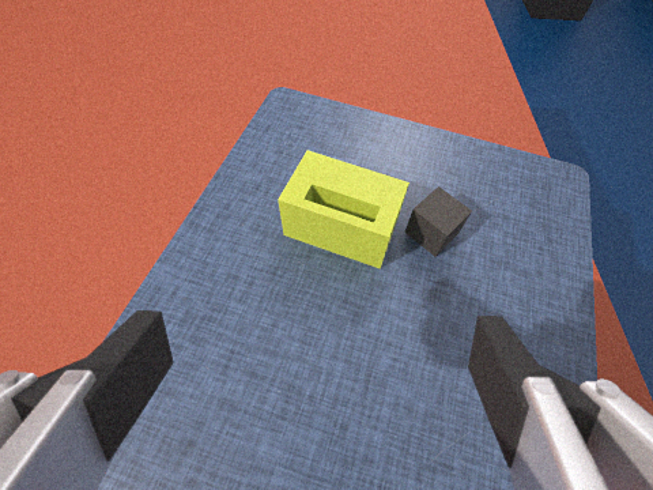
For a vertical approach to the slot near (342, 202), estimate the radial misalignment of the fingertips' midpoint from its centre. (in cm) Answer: ~13.2 centimetres
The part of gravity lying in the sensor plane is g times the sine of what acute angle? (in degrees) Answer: ~30 degrees
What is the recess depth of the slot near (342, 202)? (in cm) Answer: ~2.2 centimetres
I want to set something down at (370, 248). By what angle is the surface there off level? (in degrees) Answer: ~90 degrees
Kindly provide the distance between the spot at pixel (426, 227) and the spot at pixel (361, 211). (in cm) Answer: ~5.5 centimetres
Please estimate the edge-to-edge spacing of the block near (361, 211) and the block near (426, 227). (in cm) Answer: ~0.9 centimetres
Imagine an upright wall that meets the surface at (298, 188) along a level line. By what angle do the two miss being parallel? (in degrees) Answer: ~89 degrees
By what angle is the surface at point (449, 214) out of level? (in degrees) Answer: ~0 degrees
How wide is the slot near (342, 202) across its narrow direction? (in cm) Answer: ~1.6 centimetres
